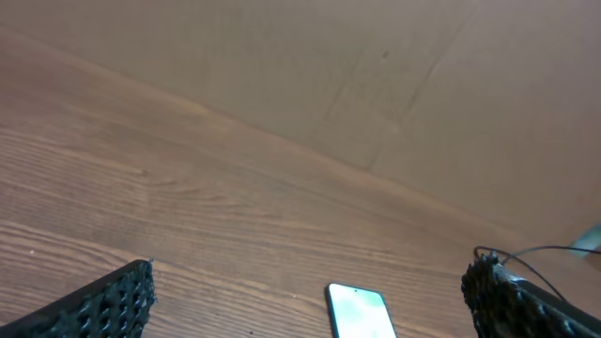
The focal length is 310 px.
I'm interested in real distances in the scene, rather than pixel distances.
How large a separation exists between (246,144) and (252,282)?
0.935ft

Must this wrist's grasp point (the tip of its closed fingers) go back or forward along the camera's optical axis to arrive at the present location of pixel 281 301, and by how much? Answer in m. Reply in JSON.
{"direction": "forward", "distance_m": 0.212}

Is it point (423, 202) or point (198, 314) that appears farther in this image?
point (423, 202)

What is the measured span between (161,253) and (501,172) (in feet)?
2.478

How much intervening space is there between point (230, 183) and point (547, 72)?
66.3cm

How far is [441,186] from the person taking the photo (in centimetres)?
73.1

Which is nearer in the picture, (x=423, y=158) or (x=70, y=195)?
(x=70, y=195)

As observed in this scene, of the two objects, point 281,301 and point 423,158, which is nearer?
point 281,301

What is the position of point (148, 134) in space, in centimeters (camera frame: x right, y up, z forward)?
(-22.0, 5.0, 43.7)

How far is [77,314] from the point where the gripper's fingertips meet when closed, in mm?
56

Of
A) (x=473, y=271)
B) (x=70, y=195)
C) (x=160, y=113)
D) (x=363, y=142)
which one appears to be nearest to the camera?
(x=473, y=271)

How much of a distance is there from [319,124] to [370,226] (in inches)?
9.48

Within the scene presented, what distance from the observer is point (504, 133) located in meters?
0.674

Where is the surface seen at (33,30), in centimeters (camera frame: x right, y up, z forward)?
(-45.4, 23.6, 51.2)

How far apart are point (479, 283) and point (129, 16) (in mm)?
620

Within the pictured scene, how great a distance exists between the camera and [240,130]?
574 mm

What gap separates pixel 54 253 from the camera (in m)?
0.248

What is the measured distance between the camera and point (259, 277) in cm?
31.9

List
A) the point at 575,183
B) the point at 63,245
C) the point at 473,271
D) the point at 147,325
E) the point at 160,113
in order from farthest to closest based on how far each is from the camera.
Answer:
the point at 575,183 → the point at 160,113 → the point at 63,245 → the point at 147,325 → the point at 473,271

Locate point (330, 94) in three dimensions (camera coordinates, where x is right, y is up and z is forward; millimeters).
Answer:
(56, 149, 603)

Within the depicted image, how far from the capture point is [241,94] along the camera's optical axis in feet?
1.936

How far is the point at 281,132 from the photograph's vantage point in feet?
2.079

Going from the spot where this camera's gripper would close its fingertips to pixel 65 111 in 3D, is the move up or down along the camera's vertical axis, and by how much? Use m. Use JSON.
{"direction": "up", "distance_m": 0.111}

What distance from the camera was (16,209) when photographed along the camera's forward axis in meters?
0.263

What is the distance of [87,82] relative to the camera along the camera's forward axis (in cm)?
47.8

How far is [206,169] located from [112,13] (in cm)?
33.1

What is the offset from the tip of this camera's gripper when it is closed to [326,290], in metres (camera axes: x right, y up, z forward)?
(0.029, -0.103, 0.249)
